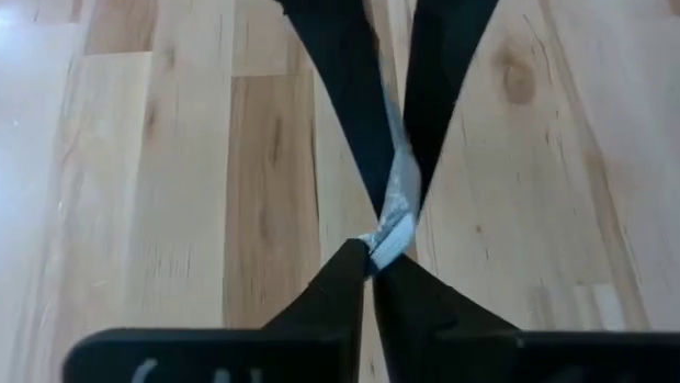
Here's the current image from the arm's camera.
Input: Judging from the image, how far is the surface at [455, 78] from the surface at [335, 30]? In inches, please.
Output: 1.1 in
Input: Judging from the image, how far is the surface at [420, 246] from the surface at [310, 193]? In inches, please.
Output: 2.2 in
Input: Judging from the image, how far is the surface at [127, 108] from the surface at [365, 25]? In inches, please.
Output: 6.3 in
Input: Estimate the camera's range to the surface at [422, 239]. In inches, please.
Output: 6.5 in
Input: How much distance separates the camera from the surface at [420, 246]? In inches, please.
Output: 6.4 in
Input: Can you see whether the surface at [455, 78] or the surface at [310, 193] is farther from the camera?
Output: The surface at [310, 193]
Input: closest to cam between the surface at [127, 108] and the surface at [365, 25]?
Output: The surface at [365, 25]
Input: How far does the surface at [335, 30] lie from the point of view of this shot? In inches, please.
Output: 2.9 in
